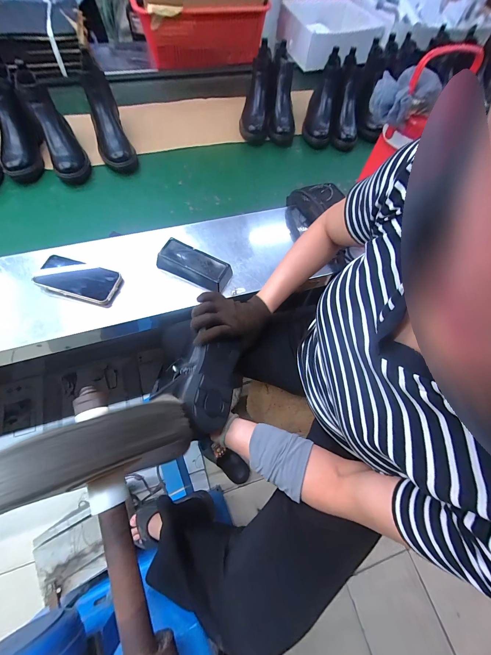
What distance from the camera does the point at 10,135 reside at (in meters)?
0.640

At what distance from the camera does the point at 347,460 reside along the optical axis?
1.258ft

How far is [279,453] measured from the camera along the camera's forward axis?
0.396 m

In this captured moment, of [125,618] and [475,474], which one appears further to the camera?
[125,618]

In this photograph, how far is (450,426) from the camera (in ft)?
0.675

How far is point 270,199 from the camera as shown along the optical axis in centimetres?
79.4

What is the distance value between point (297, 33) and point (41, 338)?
153.0 cm

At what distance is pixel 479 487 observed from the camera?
184 millimetres

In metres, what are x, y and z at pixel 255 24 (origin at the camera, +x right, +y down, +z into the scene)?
(0.039, -1.164, 0.995)

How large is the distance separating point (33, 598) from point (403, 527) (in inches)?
54.56

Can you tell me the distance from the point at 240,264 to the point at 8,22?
93.9 cm

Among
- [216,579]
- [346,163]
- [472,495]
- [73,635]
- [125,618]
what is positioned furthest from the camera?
[346,163]

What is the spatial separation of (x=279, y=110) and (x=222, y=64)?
1.358 feet

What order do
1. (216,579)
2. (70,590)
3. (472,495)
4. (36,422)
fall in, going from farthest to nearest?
(36,422), (70,590), (216,579), (472,495)

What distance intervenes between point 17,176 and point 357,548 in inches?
42.10

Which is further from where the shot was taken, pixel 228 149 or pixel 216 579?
pixel 228 149

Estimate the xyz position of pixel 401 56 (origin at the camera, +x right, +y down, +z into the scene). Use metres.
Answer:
(0.540, -0.938, 0.896)

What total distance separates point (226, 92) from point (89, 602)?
167.0cm

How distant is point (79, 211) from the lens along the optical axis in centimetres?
68.9

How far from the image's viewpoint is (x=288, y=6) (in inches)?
47.62

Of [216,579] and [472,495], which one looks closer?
[472,495]

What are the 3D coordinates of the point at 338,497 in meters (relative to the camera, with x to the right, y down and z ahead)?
(0.122, 0.223, 0.340)

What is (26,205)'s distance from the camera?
2.206 feet
